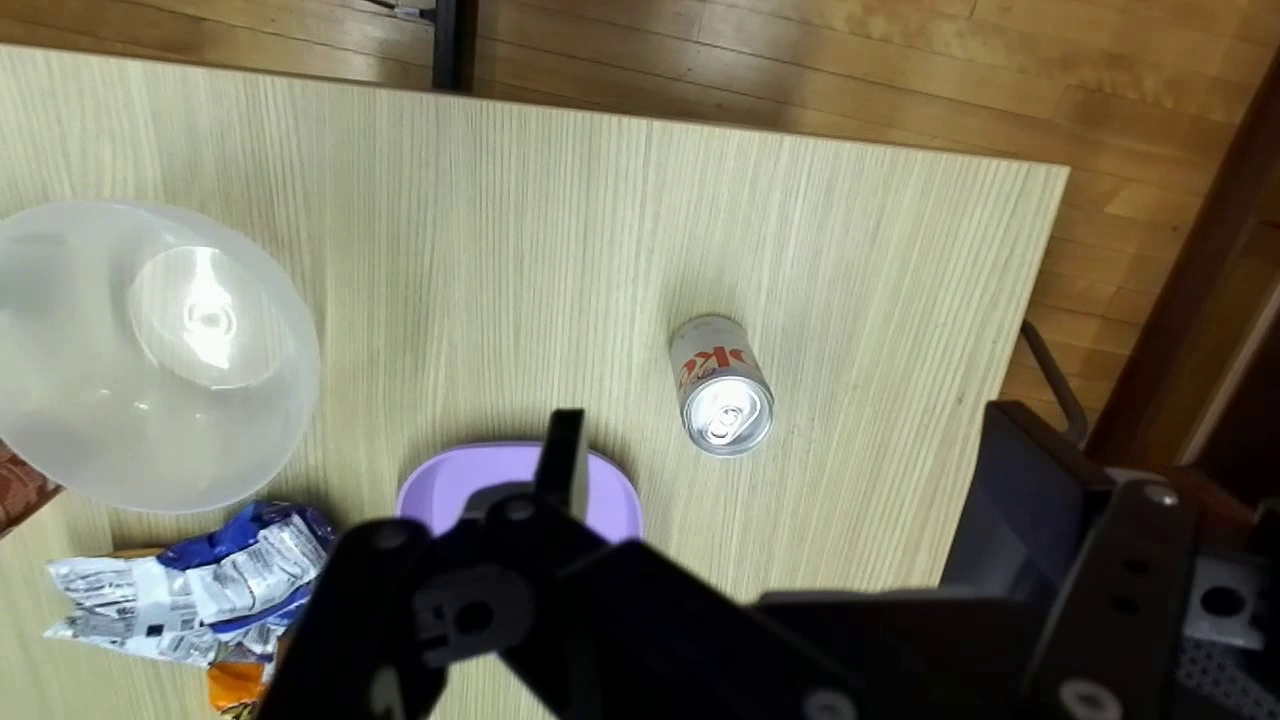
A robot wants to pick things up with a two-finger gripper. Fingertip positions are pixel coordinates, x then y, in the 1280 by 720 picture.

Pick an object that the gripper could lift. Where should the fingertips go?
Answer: [[663, 408], [782, 376]]

